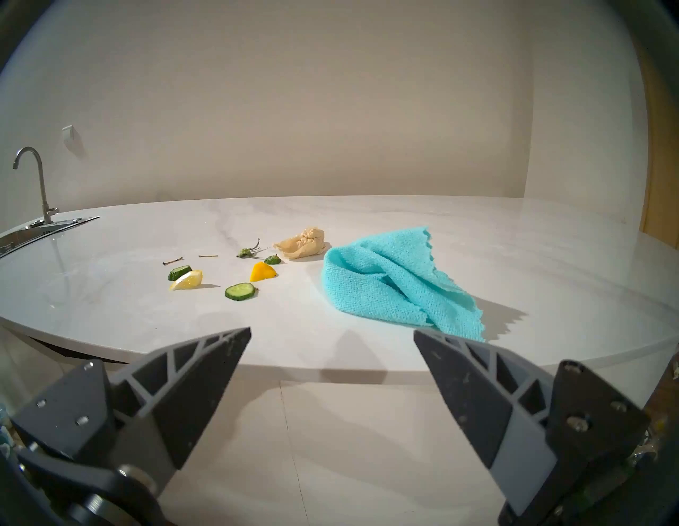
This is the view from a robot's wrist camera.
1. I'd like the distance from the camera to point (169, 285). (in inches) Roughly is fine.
11 inches
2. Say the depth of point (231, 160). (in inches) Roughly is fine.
42 inches
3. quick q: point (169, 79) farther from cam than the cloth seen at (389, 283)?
Yes
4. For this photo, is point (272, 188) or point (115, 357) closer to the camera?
Point (115, 357)
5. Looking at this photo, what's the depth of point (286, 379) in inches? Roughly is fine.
6 inches
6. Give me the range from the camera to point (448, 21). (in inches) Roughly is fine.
34 inches
